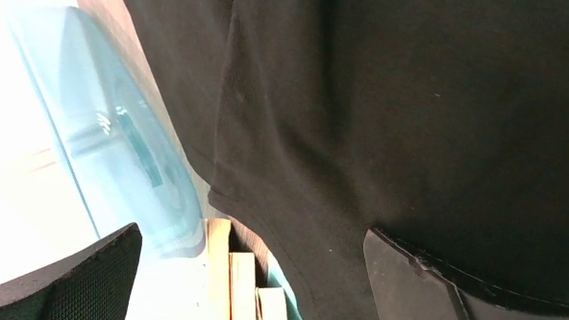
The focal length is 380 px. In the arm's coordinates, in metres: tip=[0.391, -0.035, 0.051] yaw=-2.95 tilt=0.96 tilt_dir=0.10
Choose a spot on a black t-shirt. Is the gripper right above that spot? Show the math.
Black t-shirt: pixel (348, 92)
Spot straight below the gripper: (308, 204)
Error right in the image ≈ 0.008 m
Error up in the image ≈ 0.057 m
Image right, in the arm's axes = (cos(yaw), sin(yaw)) = (cos(-2.95), sin(-2.95)) = (-0.982, -0.190)
Image up, in the arm's axes = (-sin(yaw), cos(yaw)) = (0.190, -0.982)
Move = error right × image right + error up × image up = 0.008 × (-0.982, -0.190) + 0.057 × (0.190, -0.982) = (0.003, -0.057) m
New position = tip + move = (0.391, -0.035) + (0.003, -0.057) = (0.394, -0.092) m
Length of the move = √(0.003² + (-0.057)²) = 0.057 m
Lined up (within 0.02 m)? 0.057 ≥ 0.02, so no
